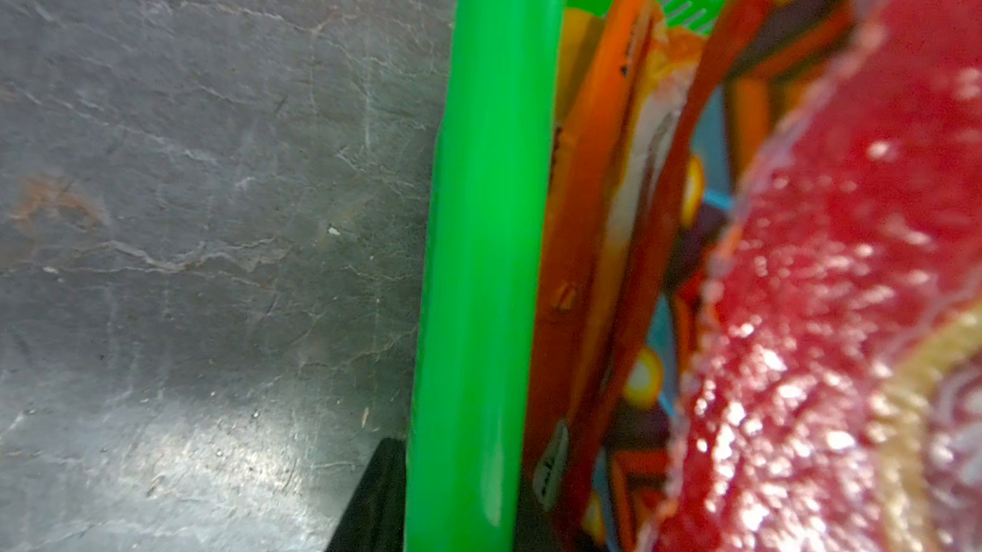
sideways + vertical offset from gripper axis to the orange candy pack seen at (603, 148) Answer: 4.5 cm right / 6.2 cm up
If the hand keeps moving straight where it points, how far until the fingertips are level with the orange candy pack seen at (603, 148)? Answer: about 4.3 cm
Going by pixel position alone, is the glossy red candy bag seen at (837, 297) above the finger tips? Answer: yes
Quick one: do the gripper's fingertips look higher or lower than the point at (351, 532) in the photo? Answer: higher
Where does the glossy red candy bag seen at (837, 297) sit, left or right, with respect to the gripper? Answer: right
